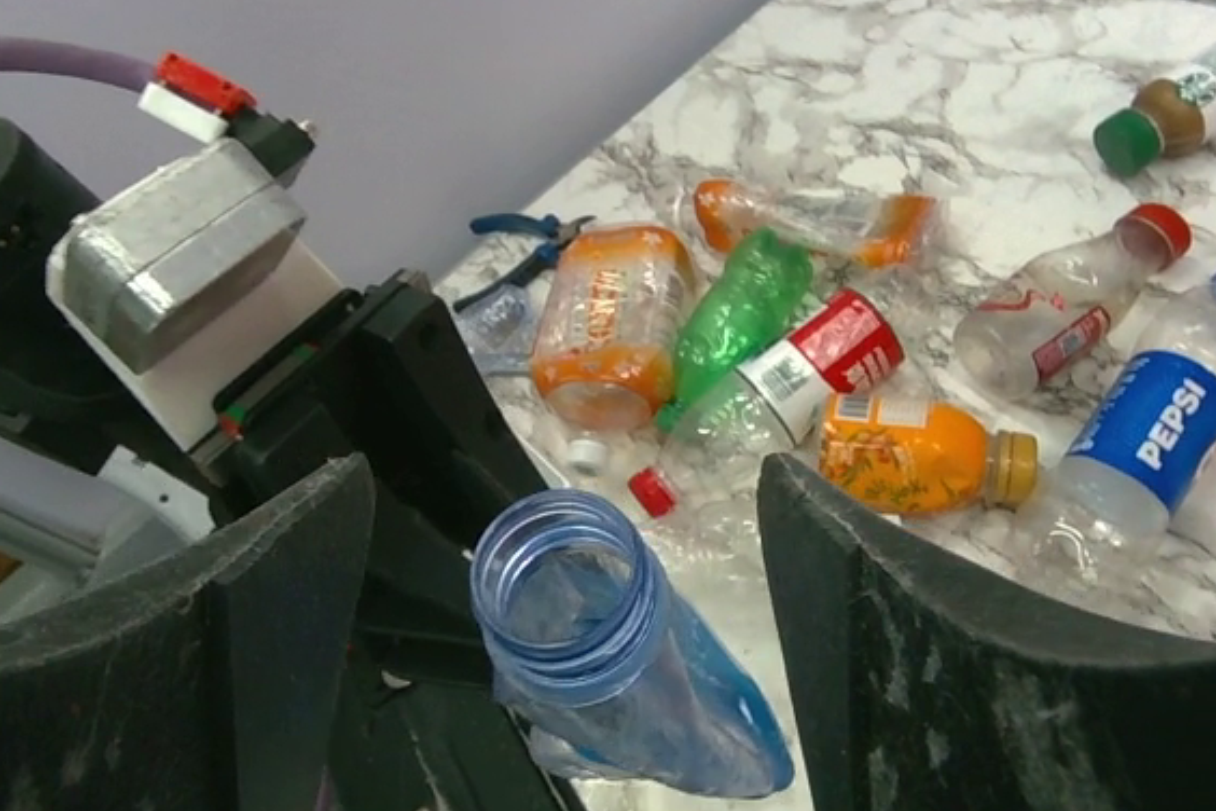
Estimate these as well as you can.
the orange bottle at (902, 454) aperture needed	2.5 inches
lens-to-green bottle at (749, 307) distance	22.8 inches
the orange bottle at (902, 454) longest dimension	4.5 inches
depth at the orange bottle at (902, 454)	18.3 inches
